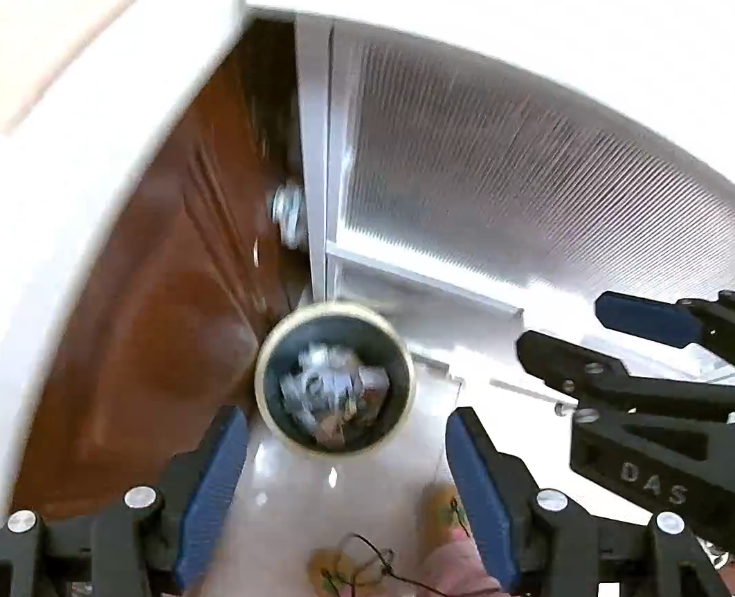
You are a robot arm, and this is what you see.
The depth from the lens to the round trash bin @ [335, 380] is 74.1 centimetres.
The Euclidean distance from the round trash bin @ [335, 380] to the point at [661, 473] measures 67.9 centimetres.
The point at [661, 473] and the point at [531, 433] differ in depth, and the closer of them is the point at [661, 473].
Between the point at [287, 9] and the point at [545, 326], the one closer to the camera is the point at [287, 9].
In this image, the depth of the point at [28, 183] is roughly 11.8 centimetres.
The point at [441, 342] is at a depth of 69.5 centimetres.
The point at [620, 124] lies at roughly 18.8 centimetres from the camera.
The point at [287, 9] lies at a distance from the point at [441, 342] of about 57.9 centimetres.
